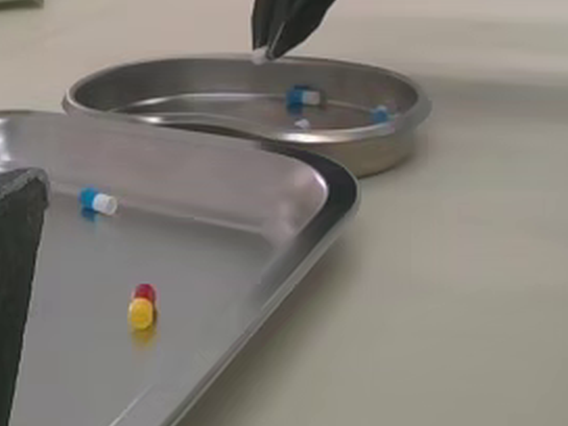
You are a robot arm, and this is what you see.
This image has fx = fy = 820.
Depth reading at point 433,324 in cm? About 25.8 cm
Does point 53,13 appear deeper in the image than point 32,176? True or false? True
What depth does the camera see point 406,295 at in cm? About 27.3 cm
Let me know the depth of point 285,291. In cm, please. About 23.9 cm
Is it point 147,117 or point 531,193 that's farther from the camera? Point 147,117
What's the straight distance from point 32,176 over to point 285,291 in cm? About 14.8 cm
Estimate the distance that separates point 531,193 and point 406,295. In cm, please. About 10.0 cm
